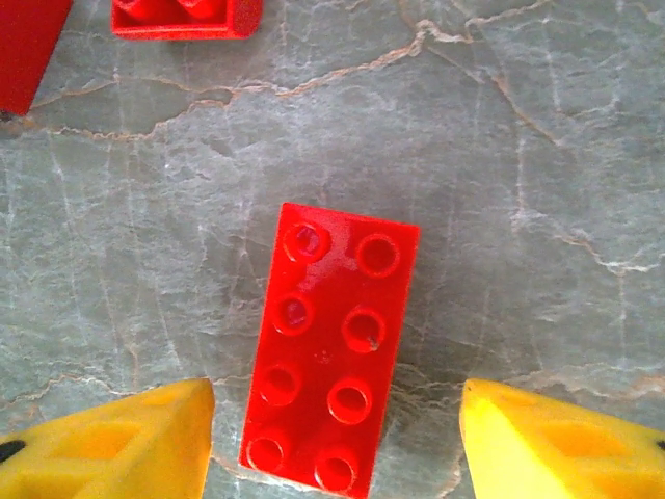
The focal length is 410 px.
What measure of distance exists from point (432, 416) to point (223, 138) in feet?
0.310

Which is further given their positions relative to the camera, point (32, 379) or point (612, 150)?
point (32, 379)

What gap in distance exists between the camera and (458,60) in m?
0.103

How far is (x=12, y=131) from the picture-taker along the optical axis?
0.411 feet

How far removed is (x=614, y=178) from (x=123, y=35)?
0.126 metres

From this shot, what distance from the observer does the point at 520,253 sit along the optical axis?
102 millimetres

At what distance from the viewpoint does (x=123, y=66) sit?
0.389ft

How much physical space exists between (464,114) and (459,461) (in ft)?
0.294

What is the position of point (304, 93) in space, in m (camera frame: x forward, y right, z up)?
(0.110, -0.009, 0.041)

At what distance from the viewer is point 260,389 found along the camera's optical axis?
0.091 metres

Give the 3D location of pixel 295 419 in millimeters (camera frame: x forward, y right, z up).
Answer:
(91, -9, -39)

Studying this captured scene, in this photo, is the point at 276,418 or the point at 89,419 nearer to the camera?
the point at 89,419

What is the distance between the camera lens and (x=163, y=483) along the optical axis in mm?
68

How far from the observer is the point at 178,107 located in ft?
0.380

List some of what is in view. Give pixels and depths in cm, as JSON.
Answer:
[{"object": "red eight-stud brick", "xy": [334, 348], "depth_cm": 8.8}]

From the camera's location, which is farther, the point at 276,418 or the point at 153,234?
the point at 153,234

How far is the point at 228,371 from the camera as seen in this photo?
0.378 feet

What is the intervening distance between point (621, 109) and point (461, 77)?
0.039m
